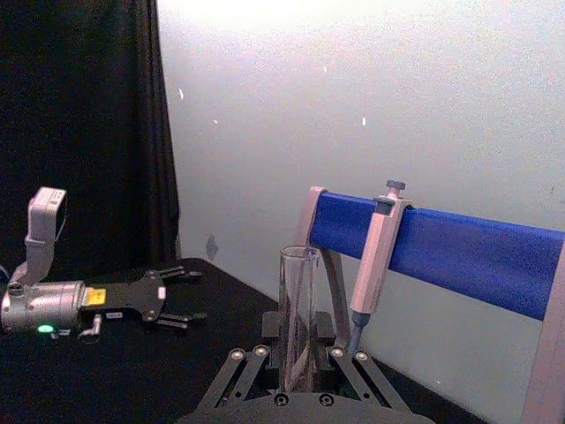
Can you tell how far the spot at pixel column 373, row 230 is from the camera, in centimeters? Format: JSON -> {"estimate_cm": 34.1}
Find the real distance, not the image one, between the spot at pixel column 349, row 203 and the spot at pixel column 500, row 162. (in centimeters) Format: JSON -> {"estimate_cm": 16.8}
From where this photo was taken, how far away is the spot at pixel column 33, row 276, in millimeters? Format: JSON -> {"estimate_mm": 373}
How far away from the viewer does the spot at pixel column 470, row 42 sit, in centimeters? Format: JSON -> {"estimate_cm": 38.2}
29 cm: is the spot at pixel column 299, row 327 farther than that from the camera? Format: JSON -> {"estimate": false}
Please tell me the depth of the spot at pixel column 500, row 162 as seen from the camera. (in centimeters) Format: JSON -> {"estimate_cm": 37.7}
